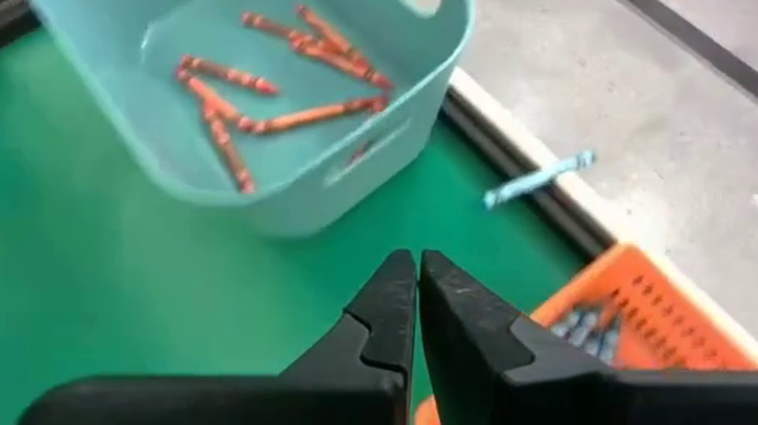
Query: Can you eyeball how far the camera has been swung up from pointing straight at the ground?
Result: 22 deg
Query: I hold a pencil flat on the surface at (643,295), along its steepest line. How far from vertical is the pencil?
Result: 12 deg
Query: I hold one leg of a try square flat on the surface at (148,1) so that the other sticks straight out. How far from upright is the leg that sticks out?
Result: 86 deg
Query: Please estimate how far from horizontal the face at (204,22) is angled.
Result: 7 deg
